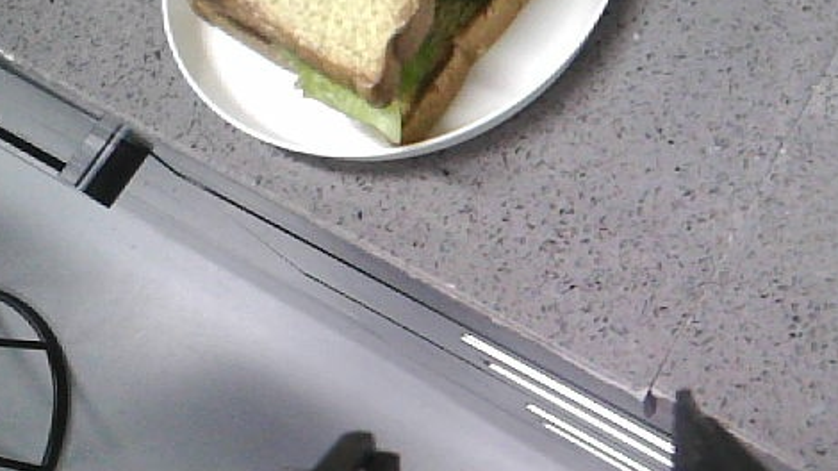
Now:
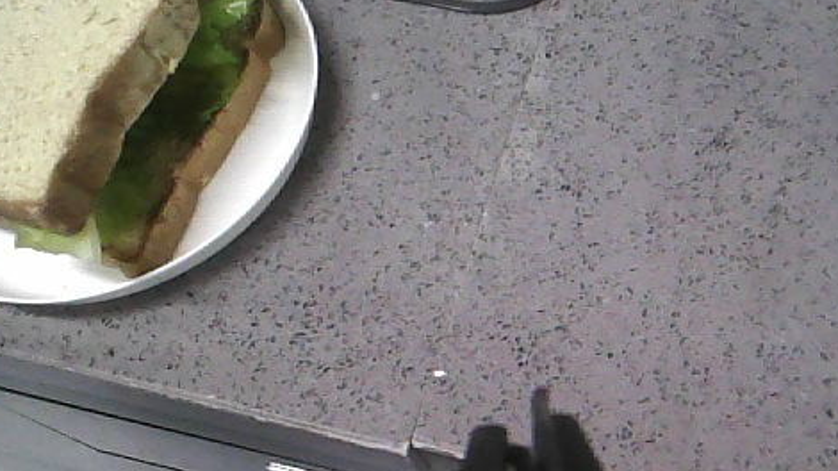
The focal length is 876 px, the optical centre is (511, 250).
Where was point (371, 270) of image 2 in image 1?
[639, 188]
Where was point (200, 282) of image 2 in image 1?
[457, 162]
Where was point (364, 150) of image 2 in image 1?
[655, 49]
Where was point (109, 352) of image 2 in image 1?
[358, 214]
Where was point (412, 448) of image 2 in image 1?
[650, 395]
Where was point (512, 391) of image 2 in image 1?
[777, 363]
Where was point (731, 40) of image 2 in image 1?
out of view
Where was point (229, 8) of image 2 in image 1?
out of view
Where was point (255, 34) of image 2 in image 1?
out of view
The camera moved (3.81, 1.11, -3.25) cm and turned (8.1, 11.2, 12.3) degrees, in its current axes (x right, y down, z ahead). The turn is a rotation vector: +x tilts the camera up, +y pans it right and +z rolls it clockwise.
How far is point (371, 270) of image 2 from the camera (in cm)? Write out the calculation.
Match in image 1: (639, 188)
Lens distortion: small
Corrected for the turn = (639, 188) rotated by (-8.1, -11.2, -12.3) degrees = (465, 304)
Disparity in x = 465 - 371 = 94 px
Pixels from centre = 465 - 511 = -46 px
Depth = (focal length · move right - pixels from centre · move ahead) / disparity = (876 · 3.81 - (-46) · (-3.25)) / 94 = (3337.56 - 149.5) / 94 = 3188.06 / 94 = 33.9 cm
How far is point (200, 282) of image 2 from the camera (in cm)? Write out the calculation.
Match in image 1: (457, 162)
Lens distortion: small
Corrected for the turn = (457, 162) rotated by (-8.1, -11.2, -12.3) degrees = (277, 317)
Disparity in x = 277 - 200 = 77 px
Pixels from centre = 277 - 511 = -234 px
Depth = (focal length · move right - pixels from centre · move ahead) / disparity = (876 · 3.81 - (-234) · (-3.25)) / 77 = (3337.56 - 760.5) / 77 = 2577.06 / 77 = 33.5 cm
